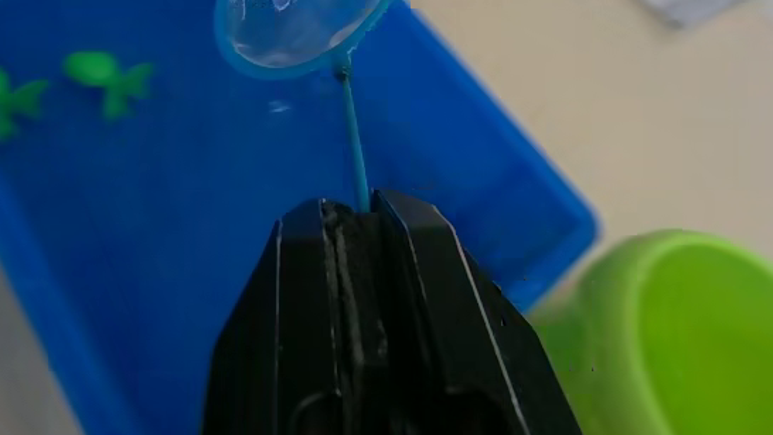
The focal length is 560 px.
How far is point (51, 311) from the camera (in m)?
0.138
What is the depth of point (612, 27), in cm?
39.7
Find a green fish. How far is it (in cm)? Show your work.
Position in the image: (91, 68)
Edge pixels: (65, 75), (147, 96)
Size in pixels = sqrt((147 - 65)**2 + (96 - 75)**2) = 85 px
Actual size ~ 3.3 cm
Distance = focal length * actual size / size in pixels = 560 * 3.3 / 85 = 21.7 cm
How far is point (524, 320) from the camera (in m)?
0.063
